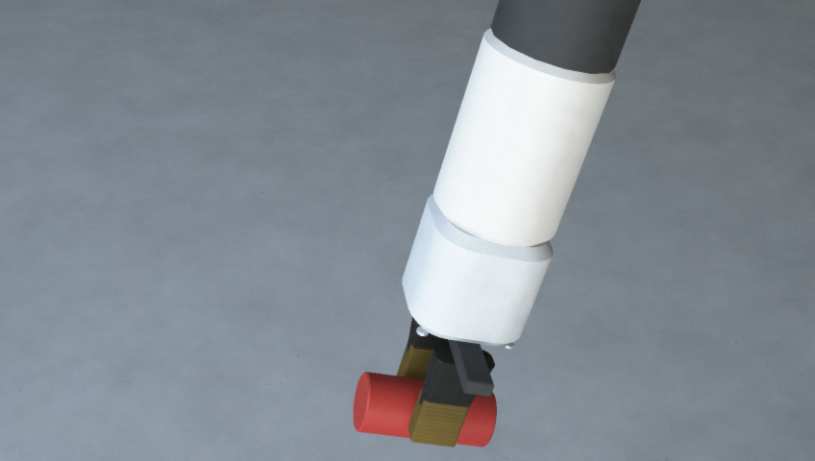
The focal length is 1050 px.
> Distance from the surface at <190, 174> to the surface at <434, 437> in meters?
0.681
> does the surface at <130, 358> exceed 0.66 metres in distance from the camera
yep
> what depth is the surface at <605, 21> at
Report lengths in meters.
0.358
> How far do you reckon the surface at <531, 252> is from the surface at <130, 358> in meters?
0.506
